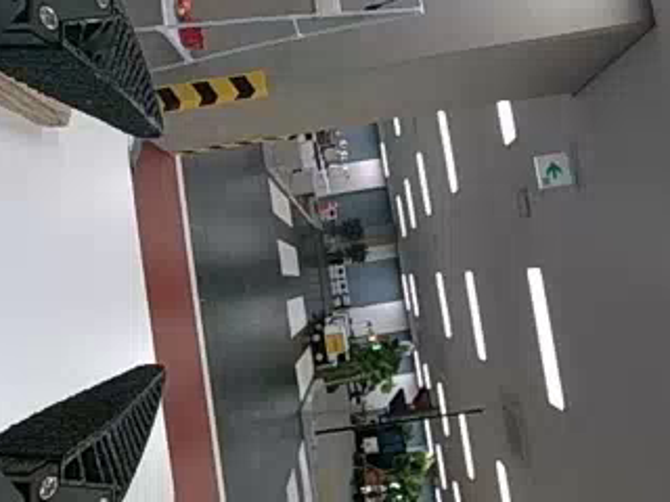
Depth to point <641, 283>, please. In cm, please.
approx. 256 centimeters
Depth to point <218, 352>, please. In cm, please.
approx. 356 centimeters
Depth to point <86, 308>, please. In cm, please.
approx. 52 centimeters
